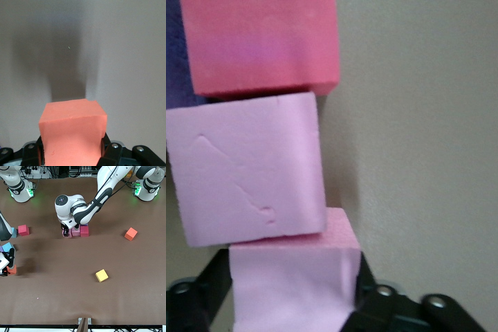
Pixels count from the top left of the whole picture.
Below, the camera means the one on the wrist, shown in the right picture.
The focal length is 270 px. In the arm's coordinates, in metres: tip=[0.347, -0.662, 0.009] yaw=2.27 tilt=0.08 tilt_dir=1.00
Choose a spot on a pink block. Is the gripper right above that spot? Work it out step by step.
Pink block: pixel (292, 284)
Going straight down, the gripper lands at: (291, 270)
Error right in the picture ≈ 0.002 m
Error up in the picture ≈ 0.014 m (measured in the arm's xy plane; from this camera angle, the point appears below the landing spot)
Picture right, in the arm's axes = (cos(yaw), sin(yaw)) = (cos(2.27), sin(2.27)) = (-0.644, 0.765)
Picture up, in the arm's axes = (-sin(yaw), cos(yaw)) = (-0.765, -0.644)
Move = error right × picture right + error up × picture up = 0.002 × (-0.644, 0.765) + 0.014 × (-0.765, -0.644) = (-0.012, -0.007) m
Goal = tip + move = (0.347, -0.662) + (-0.012, -0.007) = (0.335, -0.669) m
Distance to move = √((-0.012)² + (-0.007)²) = 0.014 m
Lined up (within 0.02 m)? 0.014 < 0.02, so yes
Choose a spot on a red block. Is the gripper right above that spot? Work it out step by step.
Red block: pixel (257, 44)
Going straight down, the gripper lands at: (291, 270)
Error right in the picture ≈ -0.008 m
Error up in the picture ≈ 0.119 m
Picture right, in the arm's axes = (cos(yaw), sin(yaw)) = (cos(2.27), sin(2.27)) = (-0.644, 0.765)
Picture up, in the arm's axes = (-sin(yaw), cos(yaw)) = (-0.765, -0.644)
Move = error right × picture right + error up × picture up = -0.008 × (-0.644, 0.765) + 0.119 × (-0.765, -0.644) = (-0.086, -0.083) m
Goal = tip + move = (0.347, -0.662) + (-0.086, -0.083) = (0.261, -0.745) m
Distance to move = √((-0.086)² + (-0.083)²) = 0.120 m
Lined up (within 0.02 m)? 0.120 ≥ 0.02, so no
